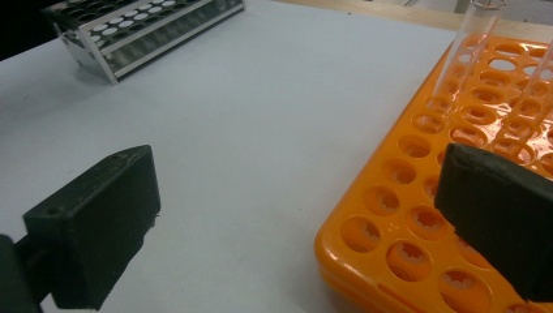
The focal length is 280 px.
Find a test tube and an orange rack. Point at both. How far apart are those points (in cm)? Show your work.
Test tube: pixel (483, 13), depth ~ 13.3 cm
Orange rack: pixel (398, 262), depth ~ 12.8 cm
Difference in the image plane ~ 12.4 cm
Depth difference = 13.3 - 12.8 = 0.5 cm
Straight-line distance = sqrt(difference in the image plane**2 + depth difference**2) = sqrt(12.4**2 + 0.5**2) = 12.4 cm
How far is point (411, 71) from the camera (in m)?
0.30
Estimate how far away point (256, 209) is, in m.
0.21
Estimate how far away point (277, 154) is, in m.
0.24
